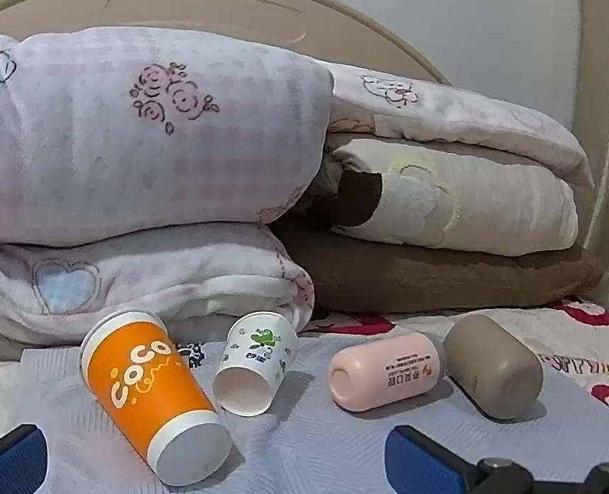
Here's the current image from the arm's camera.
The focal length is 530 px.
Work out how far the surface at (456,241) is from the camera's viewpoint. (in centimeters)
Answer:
Looks like 78.7 centimeters.
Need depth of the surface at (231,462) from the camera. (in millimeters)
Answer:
Maybe 357 millimeters.
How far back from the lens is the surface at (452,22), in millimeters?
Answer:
Somewhere near 1248 millimeters.
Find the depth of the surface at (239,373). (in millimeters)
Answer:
It's about 419 millimeters away.
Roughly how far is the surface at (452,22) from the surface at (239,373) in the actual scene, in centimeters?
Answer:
They're about 116.5 centimeters apart.
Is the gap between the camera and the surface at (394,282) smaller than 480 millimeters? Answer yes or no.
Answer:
No.
